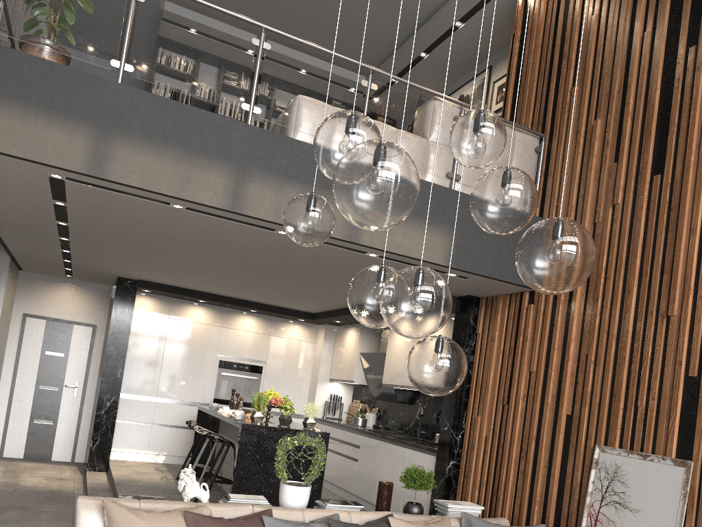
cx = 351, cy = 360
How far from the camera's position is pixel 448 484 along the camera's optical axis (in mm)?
5607

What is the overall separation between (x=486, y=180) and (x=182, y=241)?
3576 millimetres

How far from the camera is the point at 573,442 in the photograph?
4.42 meters

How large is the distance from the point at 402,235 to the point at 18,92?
8.49ft

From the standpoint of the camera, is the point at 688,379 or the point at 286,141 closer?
the point at 688,379

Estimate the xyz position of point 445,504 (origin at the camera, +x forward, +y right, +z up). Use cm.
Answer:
(449, 71, -107)

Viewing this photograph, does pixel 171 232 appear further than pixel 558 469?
Yes

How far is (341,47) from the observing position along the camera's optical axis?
774 cm

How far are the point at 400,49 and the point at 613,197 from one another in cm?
414

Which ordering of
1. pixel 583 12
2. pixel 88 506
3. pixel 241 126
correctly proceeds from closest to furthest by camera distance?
1. pixel 88 506
2. pixel 241 126
3. pixel 583 12

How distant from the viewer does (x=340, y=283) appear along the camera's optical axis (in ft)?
19.8

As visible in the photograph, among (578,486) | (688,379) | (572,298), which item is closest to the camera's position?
(688,379)

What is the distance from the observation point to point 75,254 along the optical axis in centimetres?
652

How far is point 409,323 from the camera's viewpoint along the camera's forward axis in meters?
1.90

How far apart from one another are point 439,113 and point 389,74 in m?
0.49

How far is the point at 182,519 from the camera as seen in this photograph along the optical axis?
3.23m

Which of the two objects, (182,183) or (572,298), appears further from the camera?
(572,298)

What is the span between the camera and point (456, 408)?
18.5 ft

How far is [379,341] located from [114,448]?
3.88 m

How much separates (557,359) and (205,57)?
3332 millimetres

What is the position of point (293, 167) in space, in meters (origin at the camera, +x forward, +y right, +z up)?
(4.12, -0.39, 1.33)

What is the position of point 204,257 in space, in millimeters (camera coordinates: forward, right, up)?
(5678, -1385, 980)

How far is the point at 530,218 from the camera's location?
6.88 ft
